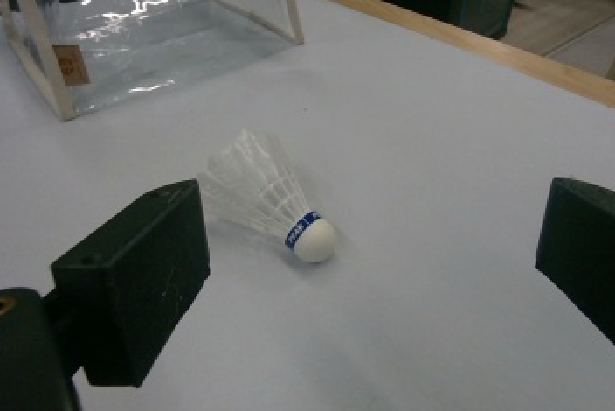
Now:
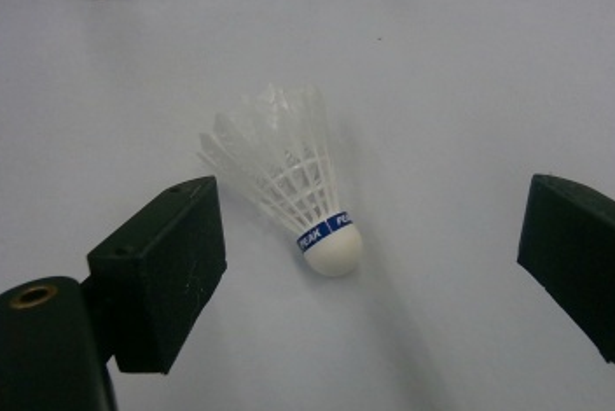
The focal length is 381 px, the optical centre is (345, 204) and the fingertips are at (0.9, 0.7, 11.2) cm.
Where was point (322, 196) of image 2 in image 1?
[297, 201]
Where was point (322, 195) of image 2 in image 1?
[297, 200]
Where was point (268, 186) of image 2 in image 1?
[256, 202]
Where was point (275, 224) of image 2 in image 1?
[264, 241]
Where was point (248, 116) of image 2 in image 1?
[231, 152]
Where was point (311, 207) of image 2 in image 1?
[291, 210]
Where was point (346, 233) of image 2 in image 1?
[321, 224]
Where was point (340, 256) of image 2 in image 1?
[320, 242]
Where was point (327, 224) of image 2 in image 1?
[305, 220]
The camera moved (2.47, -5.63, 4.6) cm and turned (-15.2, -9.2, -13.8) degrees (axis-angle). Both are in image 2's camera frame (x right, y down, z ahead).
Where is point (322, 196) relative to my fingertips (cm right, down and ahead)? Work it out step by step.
Match in image 1: (297, 201)
Lens distortion: small
Corrected for the turn = (297, 201) rotated by (15.2, 9.2, 13.8) degrees = (372, 94)
Disparity in y = 94 − 196 = -102 px
Pixels from centre = 94 − 204 = -110 px
Depth = (focal length × move down − pixels from centre × move ahead) ÷ disparity = (381 × (-5.63) − (-110) × 4.6) ÷ (-102) = (-2145.03 − (-506)) ÷ (-102) = -1639.03 ÷ (-102) = 16.1 cm
Right of the camera = (x − centre x) × depth ÷ focal length = (322 − 345) × 16.1 ÷ 381 = -1.0 cm
Down from the camera = (y − centre y) × depth ÷ focal length = (196 − 204) × 16.1 ÷ 381 = -0.3 cm
From the fingertips = (right, down, depth) − fingertips = (-1.0, -0.3, 16.1) − (0.9, 0.7, 11.2) = (-1.9, -1.0, 4.9) cm
Would the fingertips close on that exact spot? no
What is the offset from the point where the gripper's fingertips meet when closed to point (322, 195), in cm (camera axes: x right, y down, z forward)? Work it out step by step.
Match in image 1: (297, 200)
Lens distortion: small
Corrected for the turn = (297, 200) rotated by (15.2, 9.2, 13.8) degrees = (372, 93)
Disparity in y = 93 − 195 = -102 px
Pixels from centre = 93 − 204 = -111 px
Depth = (focal length × move down − pixels from centre × move ahead) ÷ disparity = (381 × (-5.63) − (-111) × 4.6) ÷ (-102) = (-2145.03 − (-510.6)) ÷ (-102) = -1634.43 ÷ (-102) = 16.0 cm
Right of the camera = (x − centre x) × depth ÷ focal length = (322 − 345) × 16.0 ÷ 381 = -1.0 cm
Down from the camera = (y − centre y) × depth ÷ focal length = (195 − 204) × 16.0 ÷ 381 = -0.4 cm
From the fingertips = (right, down, depth) − fingertips = (-1.0, -0.4, 16.0) − (0.9, 0.7, 11.2) = (-1.9, -1.1, 4.8) cm
Would the fingertips close on that exact spot? no
